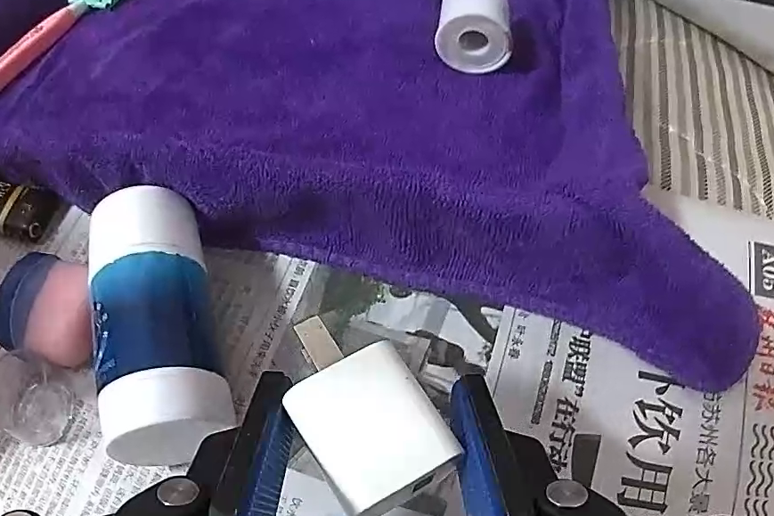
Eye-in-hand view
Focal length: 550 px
What does the boxy white charger plug seen at (363,416) measure across?
Answer:
2.4 cm
I'd like to know the distance between the white cylinder seen at (473,38) and the purple towel seen at (270,78).
Answer:
8.4 cm
Nearer to camera: the boxy white charger plug seen at (363,416), or the white cylinder seen at (473,38)?
Answer:
The boxy white charger plug
Depth reading at the purple towel seen at (270,78)?
Answer:
21.7 cm
